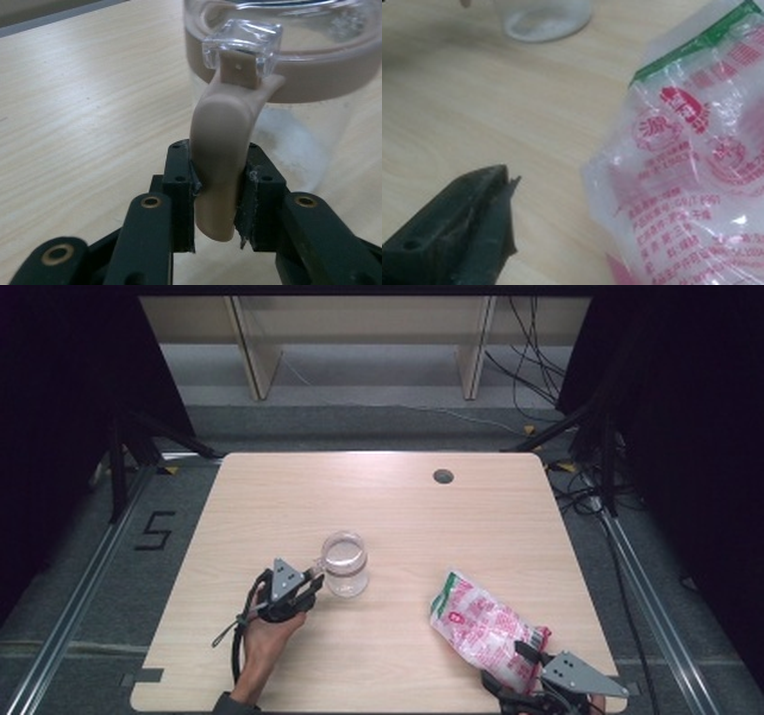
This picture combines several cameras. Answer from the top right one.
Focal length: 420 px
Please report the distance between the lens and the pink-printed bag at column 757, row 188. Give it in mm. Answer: Roughly 146 millimeters.
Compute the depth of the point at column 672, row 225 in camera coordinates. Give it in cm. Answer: Around 13.0 centimeters.
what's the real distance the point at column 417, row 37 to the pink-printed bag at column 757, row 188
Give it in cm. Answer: My estimate is 35.1 centimeters.
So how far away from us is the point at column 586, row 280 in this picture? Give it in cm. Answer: Close to 17.6 centimeters.
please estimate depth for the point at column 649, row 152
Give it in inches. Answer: Approximately 6.2 inches.
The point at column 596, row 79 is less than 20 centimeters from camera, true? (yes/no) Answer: no
